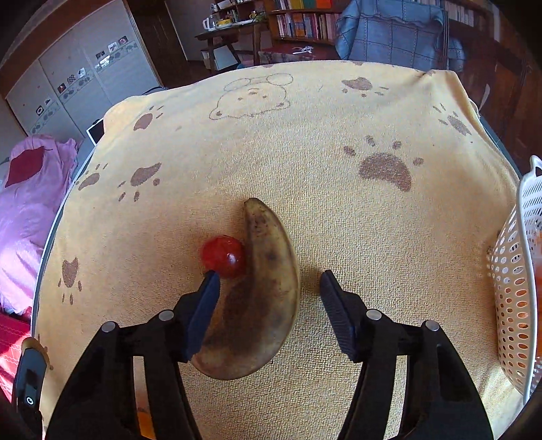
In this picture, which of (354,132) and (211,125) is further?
(211,125)

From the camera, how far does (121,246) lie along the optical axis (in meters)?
0.160

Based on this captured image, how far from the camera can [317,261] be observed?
131 mm

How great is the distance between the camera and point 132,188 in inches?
7.49

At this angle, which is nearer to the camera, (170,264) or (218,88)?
(170,264)

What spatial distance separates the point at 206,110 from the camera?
239 mm

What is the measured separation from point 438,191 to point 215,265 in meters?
0.182

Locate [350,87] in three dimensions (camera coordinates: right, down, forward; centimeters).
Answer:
(10.7, -17.8, 22.4)

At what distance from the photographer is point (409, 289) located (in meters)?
0.109

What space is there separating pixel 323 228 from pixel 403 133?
137mm

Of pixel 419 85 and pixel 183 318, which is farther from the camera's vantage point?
pixel 419 85

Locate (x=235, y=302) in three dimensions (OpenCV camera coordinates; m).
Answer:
(-0.023, 0.053, 0.127)

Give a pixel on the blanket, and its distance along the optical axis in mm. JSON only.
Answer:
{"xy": [339, 141], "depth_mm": 174}

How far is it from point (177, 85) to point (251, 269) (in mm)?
3638

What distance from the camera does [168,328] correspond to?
0.225 feet

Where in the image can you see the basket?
(516, 287)

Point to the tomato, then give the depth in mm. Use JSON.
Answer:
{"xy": [223, 256], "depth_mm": 121}

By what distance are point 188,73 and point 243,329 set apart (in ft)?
13.675

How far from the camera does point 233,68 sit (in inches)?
92.71

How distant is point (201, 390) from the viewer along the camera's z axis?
0.324ft
